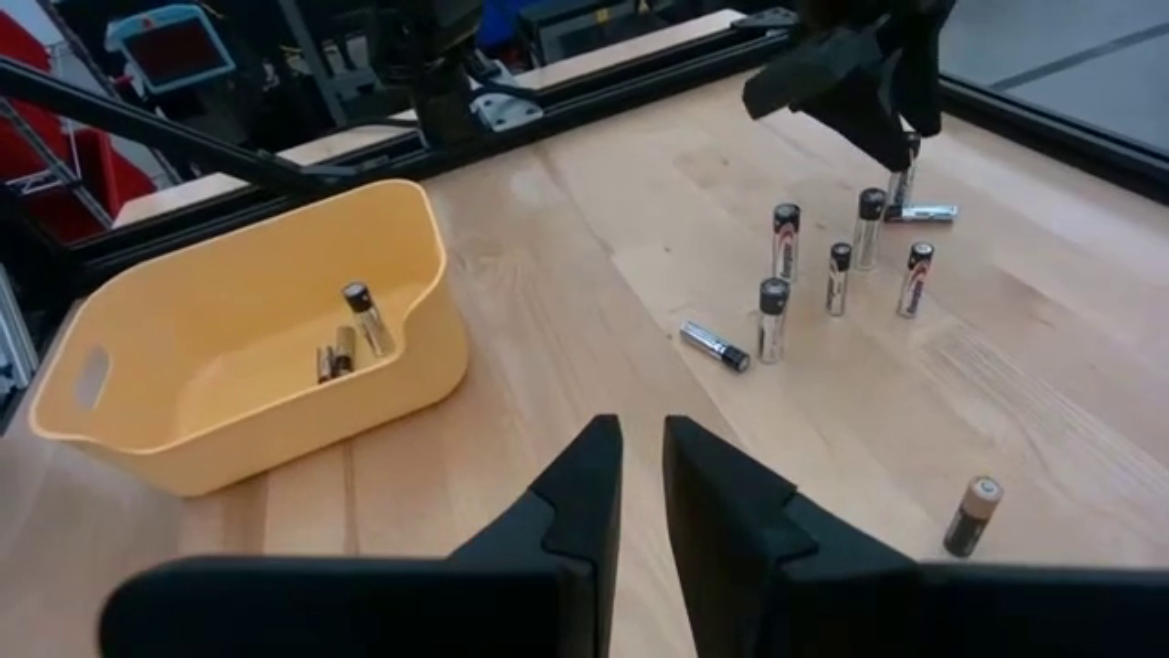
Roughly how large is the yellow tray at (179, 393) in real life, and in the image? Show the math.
Physical size: about 20.1 cm
Edges: (34, 426), (445, 283)
Size in the image = sqrt((445 - 34)^2 + (426 - 283)^2) = 435 px
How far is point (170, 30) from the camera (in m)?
1.94
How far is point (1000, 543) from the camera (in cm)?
22.9
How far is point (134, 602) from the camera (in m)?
0.04
